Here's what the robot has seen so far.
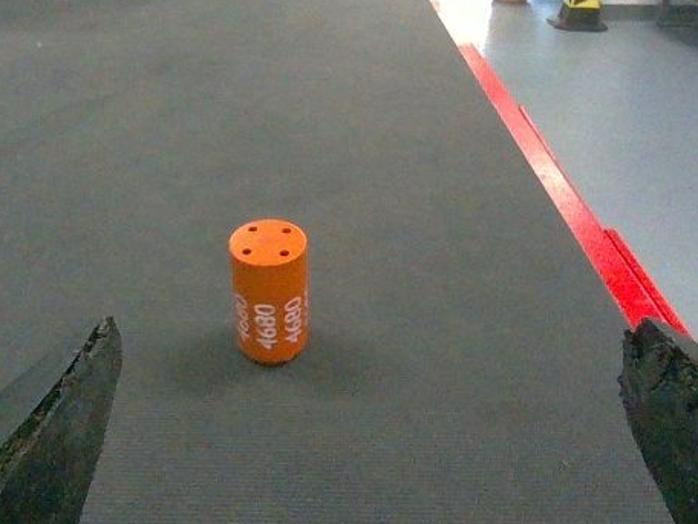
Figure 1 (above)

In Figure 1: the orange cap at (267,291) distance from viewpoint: 34 centimeters.
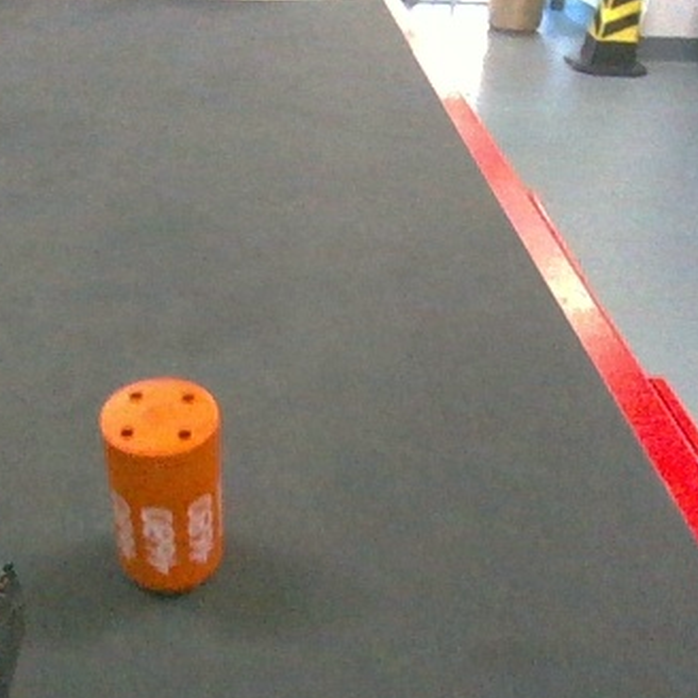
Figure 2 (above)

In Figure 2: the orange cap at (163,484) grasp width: 4 centimeters.
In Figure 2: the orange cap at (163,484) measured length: 9 centimeters.
